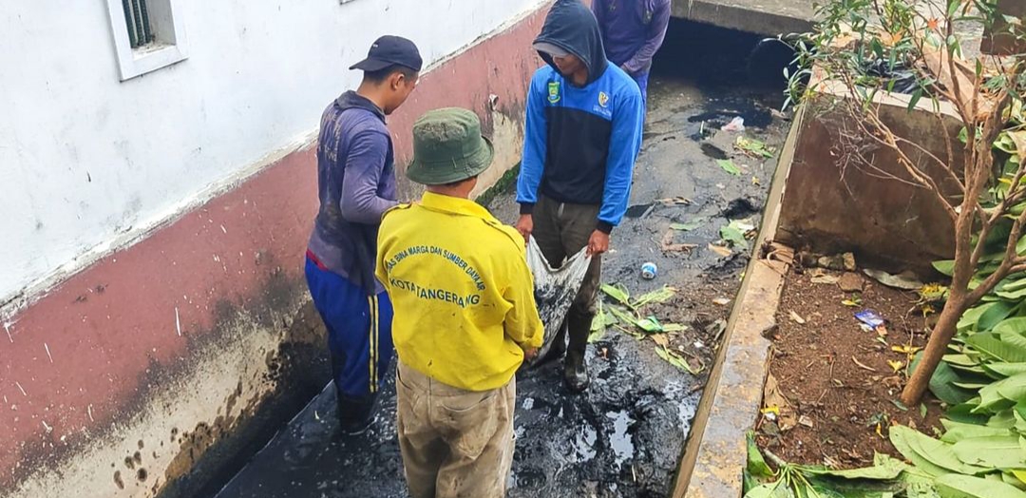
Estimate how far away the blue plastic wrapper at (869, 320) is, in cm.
448.8
